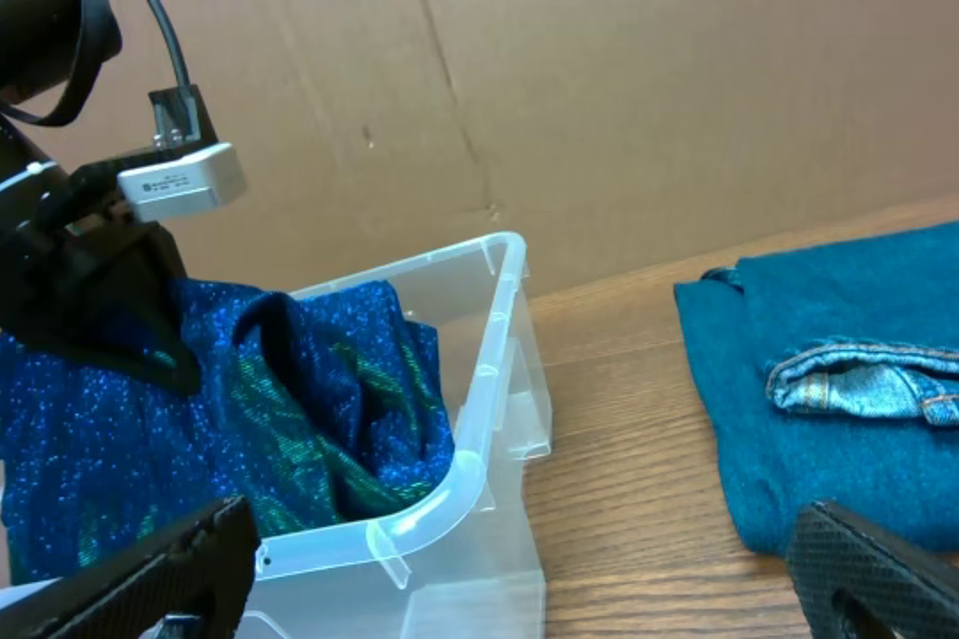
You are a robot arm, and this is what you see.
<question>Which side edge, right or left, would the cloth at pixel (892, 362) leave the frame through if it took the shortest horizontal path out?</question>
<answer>right</answer>
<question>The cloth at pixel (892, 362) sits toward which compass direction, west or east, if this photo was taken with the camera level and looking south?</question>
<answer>west</answer>
